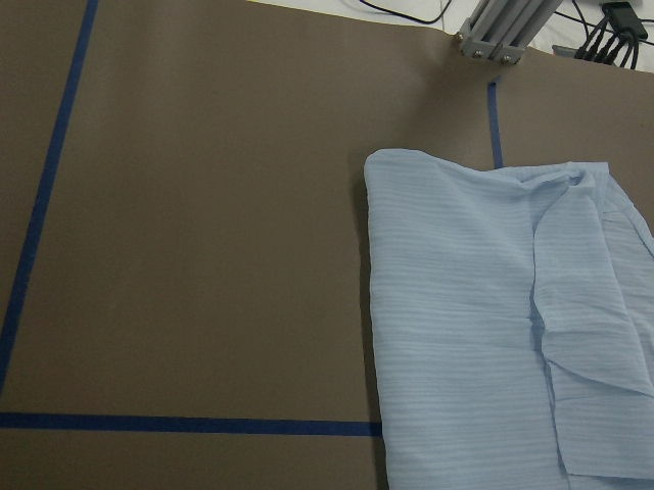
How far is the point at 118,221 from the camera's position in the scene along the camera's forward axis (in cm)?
37.2

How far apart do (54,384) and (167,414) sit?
0.079 m

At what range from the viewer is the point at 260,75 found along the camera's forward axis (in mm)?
447

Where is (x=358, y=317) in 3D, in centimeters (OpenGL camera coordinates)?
(2.5, -5.7, -38.2)

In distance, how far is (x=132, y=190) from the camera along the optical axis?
38.3 centimetres

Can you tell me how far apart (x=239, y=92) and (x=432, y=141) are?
18.8 centimetres

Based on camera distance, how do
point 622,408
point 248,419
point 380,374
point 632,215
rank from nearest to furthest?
point 248,419 < point 380,374 < point 622,408 < point 632,215

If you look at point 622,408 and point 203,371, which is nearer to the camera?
point 203,371

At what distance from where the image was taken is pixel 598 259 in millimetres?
448

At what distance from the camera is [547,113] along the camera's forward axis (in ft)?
1.645

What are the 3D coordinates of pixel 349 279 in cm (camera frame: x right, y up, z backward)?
(1.9, -2.6, -39.2)

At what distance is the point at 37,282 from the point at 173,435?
149mm

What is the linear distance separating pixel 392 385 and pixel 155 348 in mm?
178

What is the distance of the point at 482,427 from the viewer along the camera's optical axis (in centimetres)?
36.7

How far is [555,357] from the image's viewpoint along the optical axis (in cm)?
40.0

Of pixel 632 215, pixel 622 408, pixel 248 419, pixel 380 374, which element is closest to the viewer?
pixel 248 419

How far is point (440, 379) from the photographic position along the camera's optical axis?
0.372m

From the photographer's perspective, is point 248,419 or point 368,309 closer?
point 248,419

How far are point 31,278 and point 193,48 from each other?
247 millimetres

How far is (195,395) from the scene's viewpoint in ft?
1.112

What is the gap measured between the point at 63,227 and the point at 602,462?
1.506 ft

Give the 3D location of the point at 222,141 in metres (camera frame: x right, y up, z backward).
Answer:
(-0.092, 0.093, -0.414)
